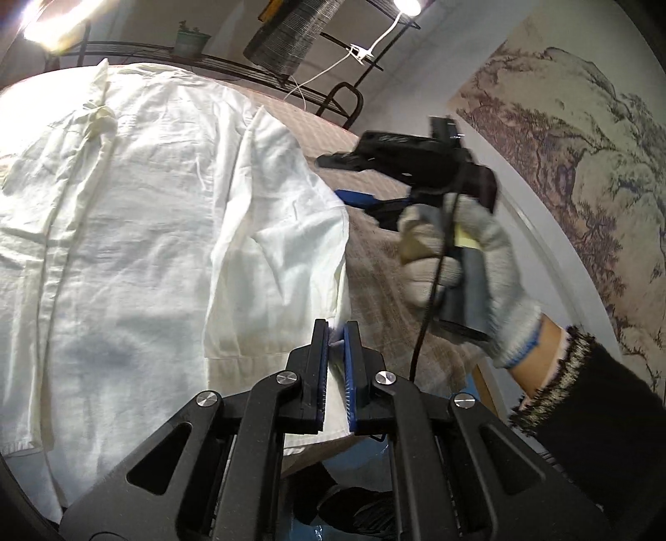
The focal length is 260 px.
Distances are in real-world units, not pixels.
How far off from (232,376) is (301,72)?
5.563 feet

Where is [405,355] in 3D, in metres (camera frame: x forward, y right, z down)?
(0.245, 0.073, 0.094)

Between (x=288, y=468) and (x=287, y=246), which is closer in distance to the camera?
(x=288, y=468)

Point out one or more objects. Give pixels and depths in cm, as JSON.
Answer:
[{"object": "white garment", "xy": [137, 233], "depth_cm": 15.2}]

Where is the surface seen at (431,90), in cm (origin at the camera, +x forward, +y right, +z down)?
(115.2, 55.6, -99.2)

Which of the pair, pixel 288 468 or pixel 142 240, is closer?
pixel 288 468

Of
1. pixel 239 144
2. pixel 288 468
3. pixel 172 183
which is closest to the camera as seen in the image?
pixel 288 468

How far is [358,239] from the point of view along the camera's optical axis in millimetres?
319

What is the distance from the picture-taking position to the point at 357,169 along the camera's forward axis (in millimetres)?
241

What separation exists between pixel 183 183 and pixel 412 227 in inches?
8.27

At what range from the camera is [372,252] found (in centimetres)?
31.9

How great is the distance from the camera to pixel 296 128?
0.444 m

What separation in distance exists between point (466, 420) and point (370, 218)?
34.1 centimetres

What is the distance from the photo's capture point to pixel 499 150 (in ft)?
2.914

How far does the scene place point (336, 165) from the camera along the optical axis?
0.805ft

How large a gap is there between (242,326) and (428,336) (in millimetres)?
220

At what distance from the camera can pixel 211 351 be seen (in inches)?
5.36

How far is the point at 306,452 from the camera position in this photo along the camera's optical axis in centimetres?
13.4
